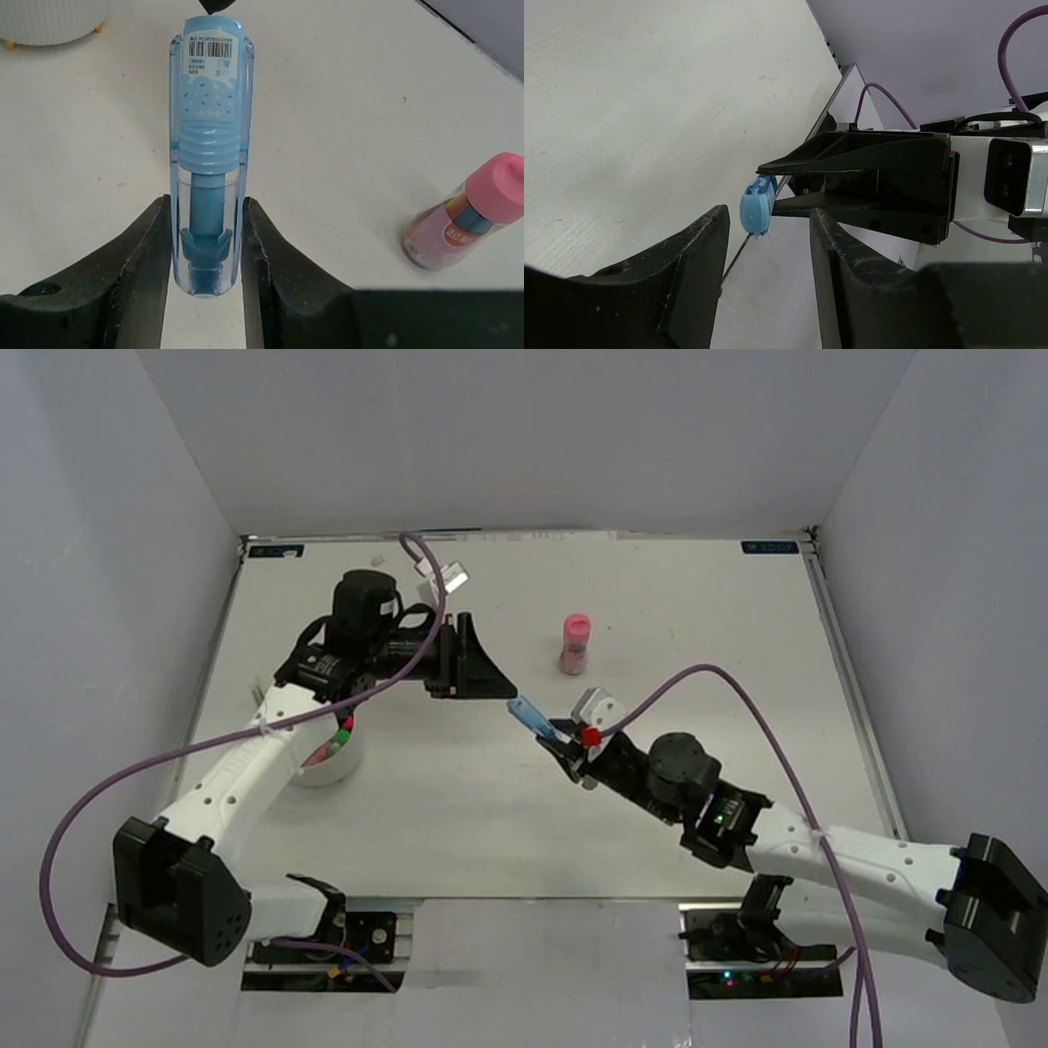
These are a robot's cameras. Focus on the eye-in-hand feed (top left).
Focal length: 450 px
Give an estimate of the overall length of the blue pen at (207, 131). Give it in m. 0.088 m
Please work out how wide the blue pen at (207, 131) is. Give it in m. 0.025 m
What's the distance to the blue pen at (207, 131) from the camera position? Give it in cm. 13.5 cm
